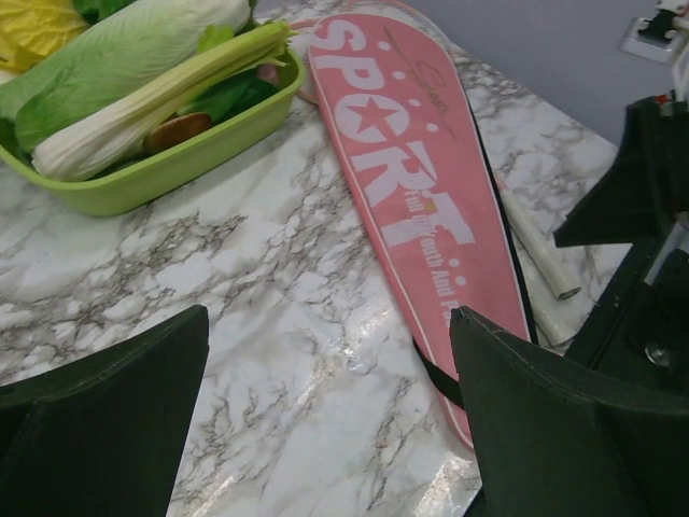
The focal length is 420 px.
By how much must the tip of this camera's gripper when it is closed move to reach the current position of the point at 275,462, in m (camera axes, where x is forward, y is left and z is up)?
(0.223, 0.058, -0.158)

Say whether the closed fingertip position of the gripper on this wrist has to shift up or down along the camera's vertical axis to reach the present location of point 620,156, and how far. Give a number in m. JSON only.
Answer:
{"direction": "up", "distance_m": 0.097}

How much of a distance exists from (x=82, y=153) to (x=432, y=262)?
0.375 m

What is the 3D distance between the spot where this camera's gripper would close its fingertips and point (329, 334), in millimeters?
301

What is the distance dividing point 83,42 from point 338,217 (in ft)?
1.063

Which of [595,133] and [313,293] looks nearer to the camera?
[313,293]

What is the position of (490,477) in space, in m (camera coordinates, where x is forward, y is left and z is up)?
(0.110, -0.037, -0.056)

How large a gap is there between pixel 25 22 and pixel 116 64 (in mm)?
99

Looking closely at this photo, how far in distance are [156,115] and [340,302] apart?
274 millimetres

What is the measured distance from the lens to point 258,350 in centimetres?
42.3

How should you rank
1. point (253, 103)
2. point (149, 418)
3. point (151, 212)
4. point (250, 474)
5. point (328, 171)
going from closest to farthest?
point (149, 418) < point (250, 474) < point (151, 212) < point (253, 103) < point (328, 171)

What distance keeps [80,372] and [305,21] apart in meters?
0.798

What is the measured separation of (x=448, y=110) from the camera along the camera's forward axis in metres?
0.619

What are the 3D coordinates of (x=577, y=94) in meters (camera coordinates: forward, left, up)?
(0.733, -0.405, 0.298)

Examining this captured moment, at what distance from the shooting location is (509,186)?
23.87 inches

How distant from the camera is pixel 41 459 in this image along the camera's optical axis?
6.8 centimetres

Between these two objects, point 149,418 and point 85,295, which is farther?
point 85,295

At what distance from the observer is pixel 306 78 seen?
2.113ft

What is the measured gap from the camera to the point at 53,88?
1.344ft

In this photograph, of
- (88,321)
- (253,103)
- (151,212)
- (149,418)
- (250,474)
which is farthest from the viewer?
(253,103)

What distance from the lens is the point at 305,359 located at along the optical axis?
1.398ft

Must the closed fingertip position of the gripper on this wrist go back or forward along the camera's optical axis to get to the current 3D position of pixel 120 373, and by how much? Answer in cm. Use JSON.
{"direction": "back", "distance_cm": 5.9}

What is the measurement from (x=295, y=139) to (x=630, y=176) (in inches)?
16.15

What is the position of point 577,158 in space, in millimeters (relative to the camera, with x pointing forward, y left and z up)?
(666, -367, 167)

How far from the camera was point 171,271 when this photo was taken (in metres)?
0.453

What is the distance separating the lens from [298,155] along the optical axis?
57.3 cm
